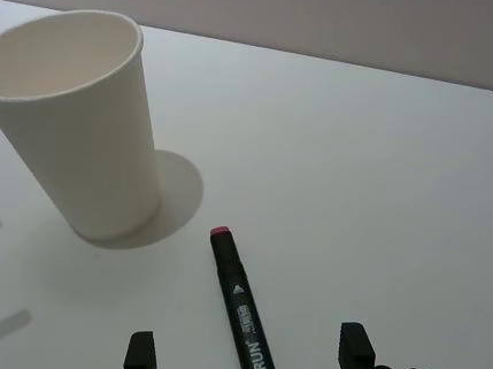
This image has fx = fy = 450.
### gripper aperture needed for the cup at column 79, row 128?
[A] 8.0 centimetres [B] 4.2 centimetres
A

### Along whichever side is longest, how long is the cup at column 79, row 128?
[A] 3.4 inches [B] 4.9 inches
B

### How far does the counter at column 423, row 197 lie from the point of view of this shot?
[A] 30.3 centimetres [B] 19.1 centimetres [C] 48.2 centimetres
A

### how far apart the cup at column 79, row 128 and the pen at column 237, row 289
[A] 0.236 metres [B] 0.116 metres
B

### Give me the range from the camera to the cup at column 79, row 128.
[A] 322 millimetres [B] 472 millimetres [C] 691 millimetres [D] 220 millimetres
D

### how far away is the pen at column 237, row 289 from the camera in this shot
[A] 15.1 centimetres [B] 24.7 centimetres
B

